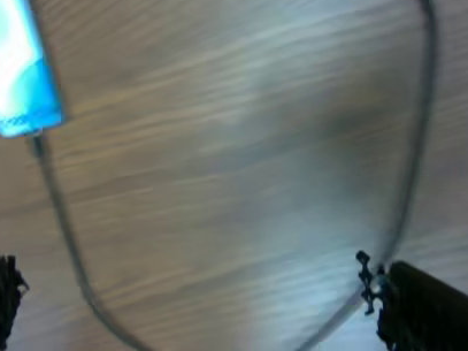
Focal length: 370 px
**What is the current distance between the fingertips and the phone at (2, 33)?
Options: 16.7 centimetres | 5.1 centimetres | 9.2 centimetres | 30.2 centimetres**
30.2 centimetres

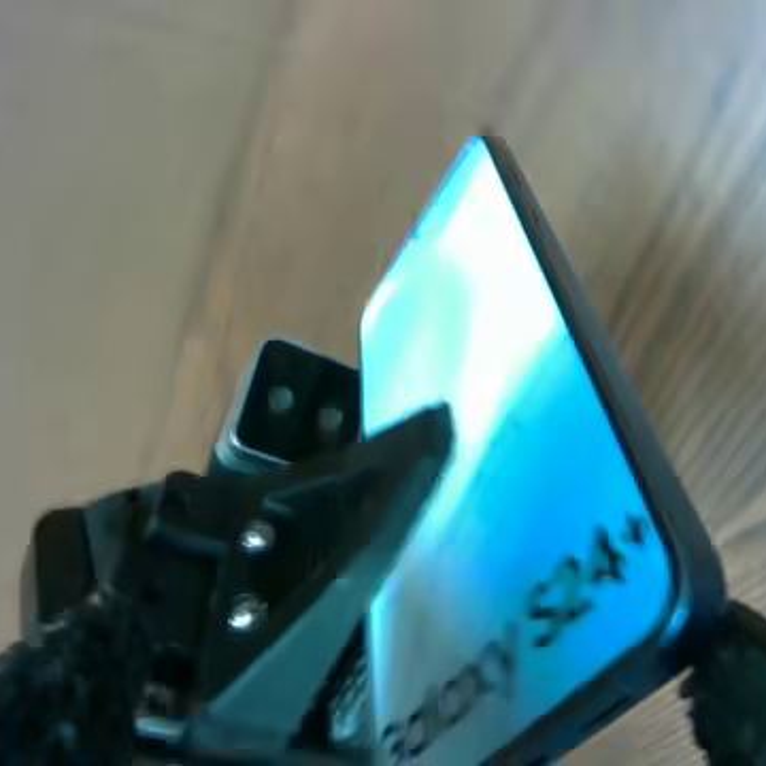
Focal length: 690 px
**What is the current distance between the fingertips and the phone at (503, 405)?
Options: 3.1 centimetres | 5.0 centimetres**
5.0 centimetres

